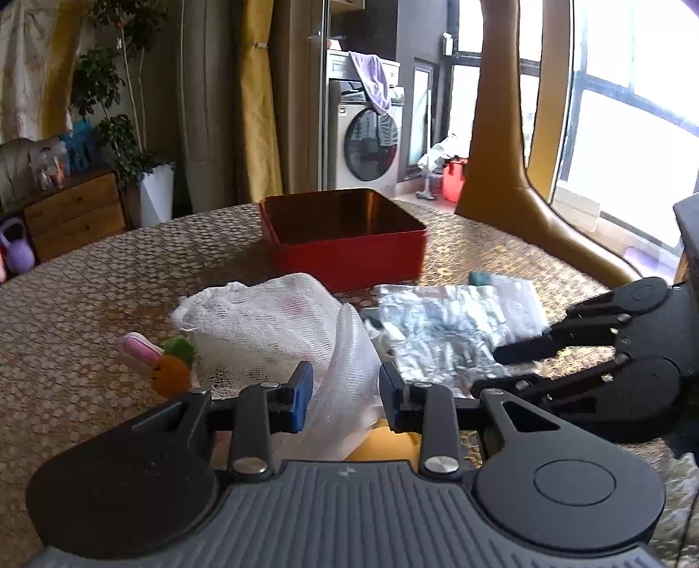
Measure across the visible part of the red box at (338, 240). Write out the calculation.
Actual span ≈ 17.6 cm
Opposite edges: (271, 247), (426, 231)
Apparent span = sqrt((426 - 271)^2 + (247 - 231)^2) = 156 px
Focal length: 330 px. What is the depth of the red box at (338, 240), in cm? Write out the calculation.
Depth = focal length * actual span / apparent span = 330 * 17.6 / 156 = 37.2 cm
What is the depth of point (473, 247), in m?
0.489
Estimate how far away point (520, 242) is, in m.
0.519
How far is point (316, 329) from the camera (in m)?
0.173
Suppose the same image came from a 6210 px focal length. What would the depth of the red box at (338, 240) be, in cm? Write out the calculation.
Depth = focal length * actual span / apparent span = 6210 * 17.6 / 156 = 700.6 cm
